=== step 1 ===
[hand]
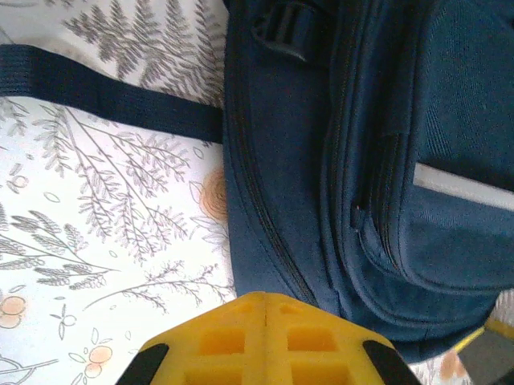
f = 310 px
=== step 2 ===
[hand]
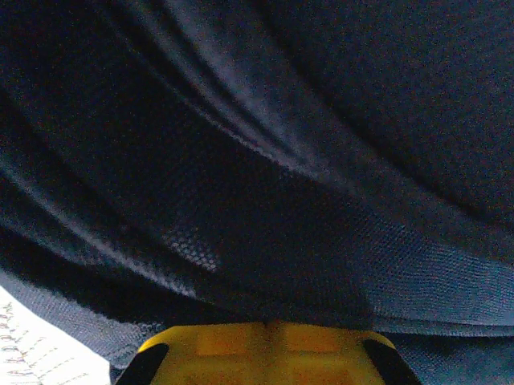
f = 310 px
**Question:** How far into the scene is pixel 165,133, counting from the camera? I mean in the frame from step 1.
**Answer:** About 20.2 cm.

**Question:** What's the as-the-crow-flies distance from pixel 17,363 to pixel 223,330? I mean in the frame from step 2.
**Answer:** Around 9.8 cm, point to point.

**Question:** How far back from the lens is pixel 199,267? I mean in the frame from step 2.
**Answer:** About 6.1 cm from the camera.

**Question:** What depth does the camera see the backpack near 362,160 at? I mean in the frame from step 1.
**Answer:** Approximately 15.4 cm.

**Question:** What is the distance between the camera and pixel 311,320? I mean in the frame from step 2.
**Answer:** The camera is 6.6 cm from pixel 311,320.

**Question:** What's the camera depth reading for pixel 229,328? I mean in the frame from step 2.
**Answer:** The depth is 7.0 cm.

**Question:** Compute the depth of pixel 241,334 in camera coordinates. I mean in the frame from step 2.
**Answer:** It's 6.8 cm away.

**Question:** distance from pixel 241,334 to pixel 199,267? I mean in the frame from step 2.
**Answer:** approx 1.9 cm

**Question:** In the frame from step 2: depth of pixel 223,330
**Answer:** Roughly 7.0 cm.

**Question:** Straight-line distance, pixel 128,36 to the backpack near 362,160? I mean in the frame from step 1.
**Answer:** Straight line: 15.5 cm.

